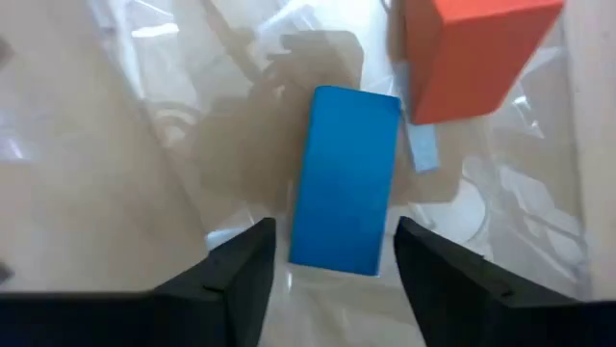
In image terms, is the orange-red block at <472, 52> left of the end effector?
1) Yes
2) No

2

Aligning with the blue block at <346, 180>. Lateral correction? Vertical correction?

right by 0.000 meters and up by 0.019 meters

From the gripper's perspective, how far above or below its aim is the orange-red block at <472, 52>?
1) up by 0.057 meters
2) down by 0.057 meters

1

